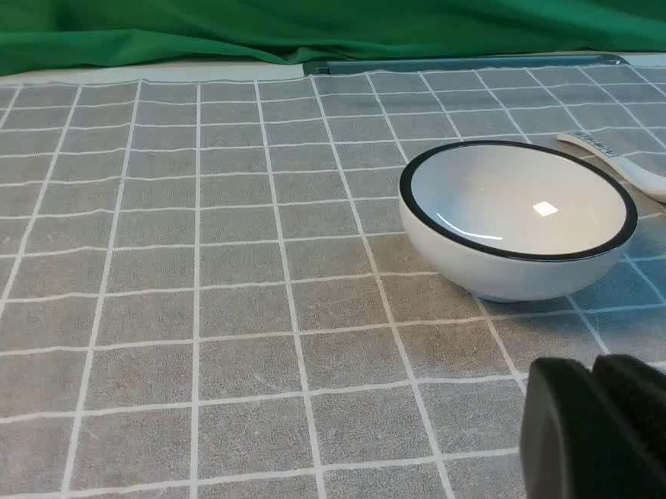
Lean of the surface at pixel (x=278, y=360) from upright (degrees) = 90 degrees
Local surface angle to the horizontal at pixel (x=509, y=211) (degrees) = 34 degrees
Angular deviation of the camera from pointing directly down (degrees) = 54 degrees
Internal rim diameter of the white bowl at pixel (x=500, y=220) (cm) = 10 centimeters
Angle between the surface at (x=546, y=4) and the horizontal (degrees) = 65 degrees
